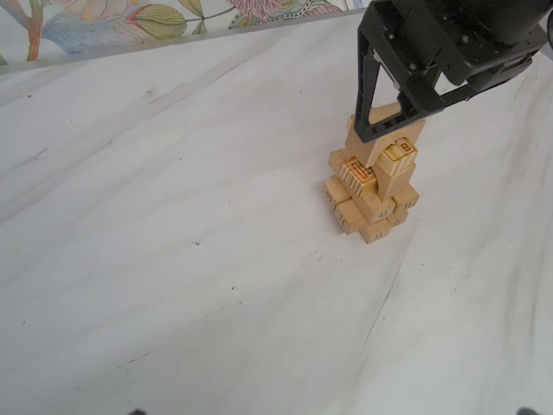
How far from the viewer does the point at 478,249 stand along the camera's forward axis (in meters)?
0.339

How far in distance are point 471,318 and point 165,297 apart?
0.259 meters

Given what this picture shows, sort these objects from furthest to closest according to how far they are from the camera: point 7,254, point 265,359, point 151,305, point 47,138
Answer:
point 47,138 > point 7,254 > point 151,305 > point 265,359

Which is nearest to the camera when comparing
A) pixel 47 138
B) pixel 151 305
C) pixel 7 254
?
pixel 151 305

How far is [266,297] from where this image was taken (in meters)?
0.309

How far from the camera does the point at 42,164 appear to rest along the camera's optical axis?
385 millimetres

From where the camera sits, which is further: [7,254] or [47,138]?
[47,138]

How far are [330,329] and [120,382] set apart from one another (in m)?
0.155

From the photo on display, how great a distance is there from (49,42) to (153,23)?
0.123m

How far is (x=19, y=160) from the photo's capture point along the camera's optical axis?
38.7cm

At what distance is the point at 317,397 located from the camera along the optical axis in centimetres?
26.4

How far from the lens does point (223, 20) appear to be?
1.859ft

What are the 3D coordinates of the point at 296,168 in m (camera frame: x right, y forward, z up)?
(0.025, 0.393, 0.038)

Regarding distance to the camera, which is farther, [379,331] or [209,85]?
[209,85]

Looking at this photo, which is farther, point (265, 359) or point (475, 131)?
point (475, 131)

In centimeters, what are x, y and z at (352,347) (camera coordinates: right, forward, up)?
(6.3, 28.5, -10.5)

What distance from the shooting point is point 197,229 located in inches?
13.67

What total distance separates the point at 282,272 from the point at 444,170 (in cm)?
22.1

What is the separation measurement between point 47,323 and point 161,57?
0.320 meters

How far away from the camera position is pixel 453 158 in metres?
0.410

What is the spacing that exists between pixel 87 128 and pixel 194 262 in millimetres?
192

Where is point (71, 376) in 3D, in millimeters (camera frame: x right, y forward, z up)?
(-139, 275, -110)

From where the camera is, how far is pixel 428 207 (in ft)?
1.206
